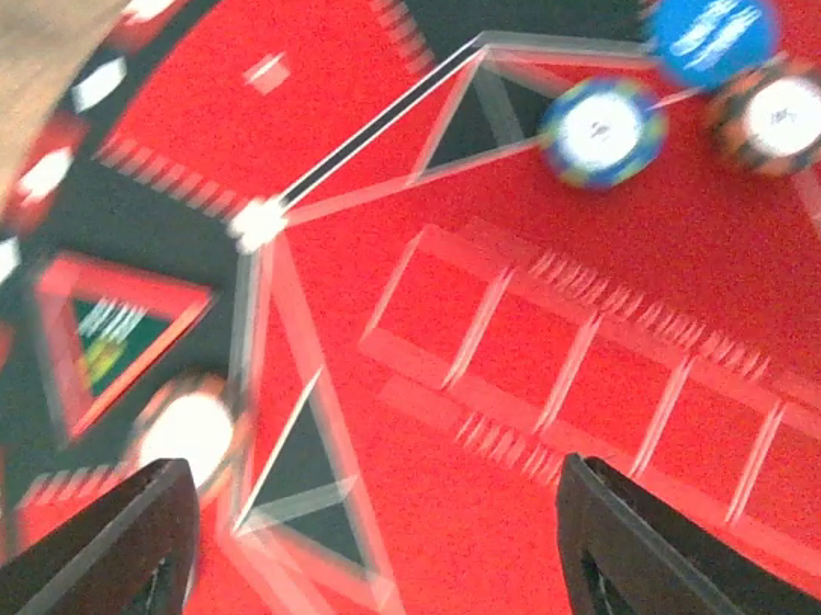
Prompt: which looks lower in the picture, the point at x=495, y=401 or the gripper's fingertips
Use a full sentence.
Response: The gripper's fingertips are lower in the picture.

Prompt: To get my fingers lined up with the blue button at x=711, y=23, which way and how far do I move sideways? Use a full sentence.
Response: Taken left-right from the claw, the blue button at x=711, y=23 is located 13.3 centimetres right.

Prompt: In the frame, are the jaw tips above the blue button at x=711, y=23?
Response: No.

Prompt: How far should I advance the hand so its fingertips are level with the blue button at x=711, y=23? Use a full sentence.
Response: In the gripper's forward direction, the gap from the tips to the blue button at x=711, y=23 measures 18.3 centimetres.

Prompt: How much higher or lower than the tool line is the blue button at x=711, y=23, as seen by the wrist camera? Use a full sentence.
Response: In the wrist view, the vertical jog that puts the tool tip in line with the blue button at x=711, y=23 is 6.6 centimetres up.

